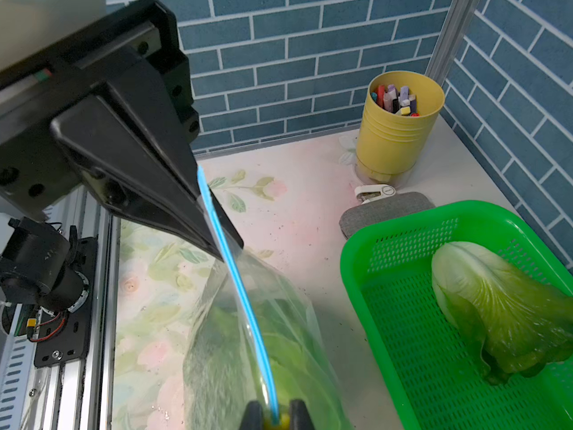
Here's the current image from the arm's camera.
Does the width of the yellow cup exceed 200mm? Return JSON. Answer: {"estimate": false}
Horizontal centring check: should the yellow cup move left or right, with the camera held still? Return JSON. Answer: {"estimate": "left"}
